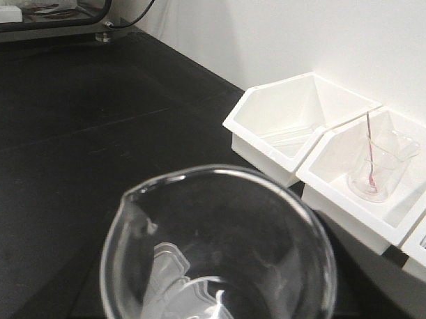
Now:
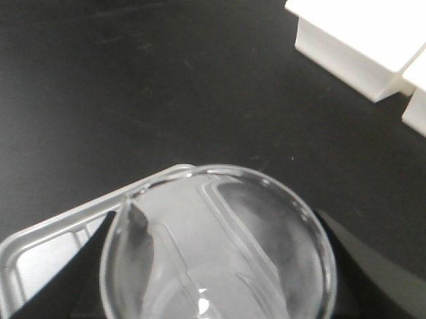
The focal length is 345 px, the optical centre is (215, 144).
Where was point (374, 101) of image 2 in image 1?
[284, 188]
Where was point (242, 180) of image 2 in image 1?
moved
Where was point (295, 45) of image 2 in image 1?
[232, 148]
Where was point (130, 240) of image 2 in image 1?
on the gripper
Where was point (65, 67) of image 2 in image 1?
[68, 174]
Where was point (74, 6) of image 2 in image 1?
[68, 123]
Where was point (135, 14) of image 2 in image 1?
[115, 128]
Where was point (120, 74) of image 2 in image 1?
[109, 177]
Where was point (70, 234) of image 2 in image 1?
hidden
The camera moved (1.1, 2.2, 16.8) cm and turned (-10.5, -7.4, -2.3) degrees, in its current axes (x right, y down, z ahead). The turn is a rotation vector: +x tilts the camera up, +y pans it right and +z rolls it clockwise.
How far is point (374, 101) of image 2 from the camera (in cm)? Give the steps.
In image 1: (284, 188)
Lens distortion: small
Corrected for the turn = (284, 188) rotated by (10.5, 7.4, 2.3) degrees = (331, 129)
Parallax in x = 331 − 374 = -43 px
Pixels from centre = 331 − 215 = 116 px
Depth = (focal length × move right − pixels from centre × move ahead) / parallax = (345 × 1.1 − 116 × 16.8) / (-43) = (379.5 − 1948.8) / (-43) = -1569.3 / (-43) = 36.5 cm
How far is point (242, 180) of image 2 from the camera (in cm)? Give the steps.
In image 1: it moved, so can't triangulate
Depth ≈ 10.8 cm
